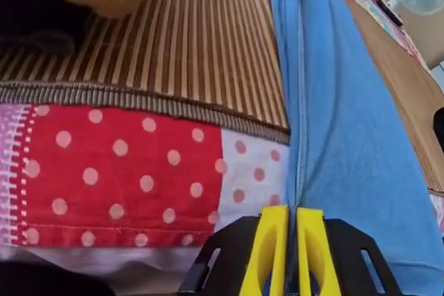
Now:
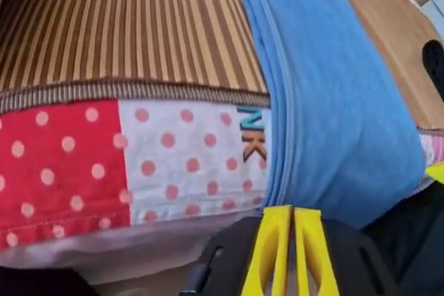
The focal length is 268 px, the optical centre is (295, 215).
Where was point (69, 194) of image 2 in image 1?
[164, 205]
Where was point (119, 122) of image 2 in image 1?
[221, 149]
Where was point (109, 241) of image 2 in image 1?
[178, 259]
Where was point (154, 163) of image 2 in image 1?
[243, 192]
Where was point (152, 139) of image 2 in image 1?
[246, 171]
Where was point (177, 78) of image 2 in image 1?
[268, 120]
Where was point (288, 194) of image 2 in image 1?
hidden
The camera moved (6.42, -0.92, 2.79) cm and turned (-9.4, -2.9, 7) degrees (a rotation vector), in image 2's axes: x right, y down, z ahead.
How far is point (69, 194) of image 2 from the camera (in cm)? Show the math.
Match in image 1: (164, 205)
Lens distortion: too large to triangulate
Depth by eye ≈ 13.2 cm
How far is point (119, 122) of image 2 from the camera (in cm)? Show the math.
Match in image 1: (221, 149)
Lens distortion: too large to triangulate
Depth by eye ≈ 14.7 cm
